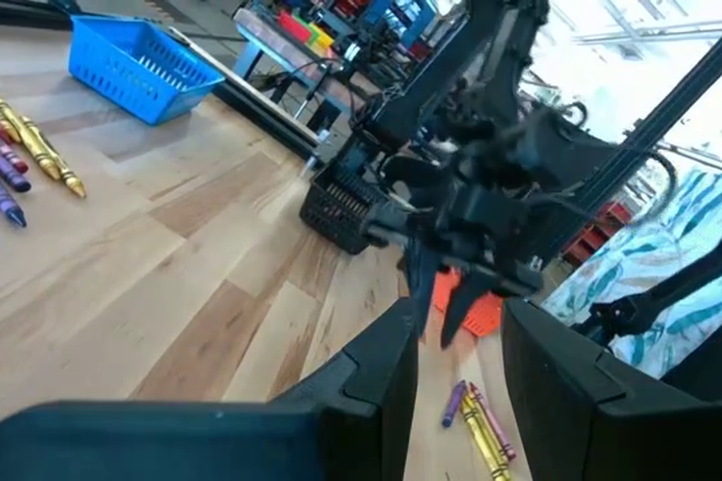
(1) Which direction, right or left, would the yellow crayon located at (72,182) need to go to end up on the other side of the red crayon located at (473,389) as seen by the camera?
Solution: Right.
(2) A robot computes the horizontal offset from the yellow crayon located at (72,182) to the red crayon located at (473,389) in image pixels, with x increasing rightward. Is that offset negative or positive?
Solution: Positive.
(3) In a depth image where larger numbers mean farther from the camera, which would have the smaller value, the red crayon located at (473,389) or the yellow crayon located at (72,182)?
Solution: The yellow crayon.
